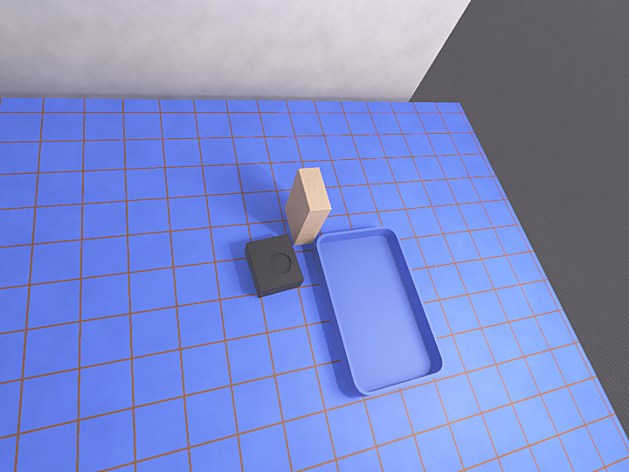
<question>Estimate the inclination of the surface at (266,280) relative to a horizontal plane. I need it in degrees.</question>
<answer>0</answer>
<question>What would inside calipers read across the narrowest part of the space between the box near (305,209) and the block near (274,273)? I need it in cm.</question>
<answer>1.3</answer>
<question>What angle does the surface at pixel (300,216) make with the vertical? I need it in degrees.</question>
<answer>0</answer>
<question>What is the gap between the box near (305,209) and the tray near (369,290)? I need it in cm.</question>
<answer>0.5</answer>
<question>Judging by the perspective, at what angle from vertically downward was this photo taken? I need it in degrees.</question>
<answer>30</answer>
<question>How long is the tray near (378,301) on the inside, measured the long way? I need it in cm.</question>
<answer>23.2</answer>
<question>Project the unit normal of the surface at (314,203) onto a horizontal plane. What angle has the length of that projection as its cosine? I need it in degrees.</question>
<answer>90</answer>
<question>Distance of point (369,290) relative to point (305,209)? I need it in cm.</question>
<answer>17.6</answer>
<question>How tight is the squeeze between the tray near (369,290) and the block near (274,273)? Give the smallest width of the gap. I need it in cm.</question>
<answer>3.2</answer>
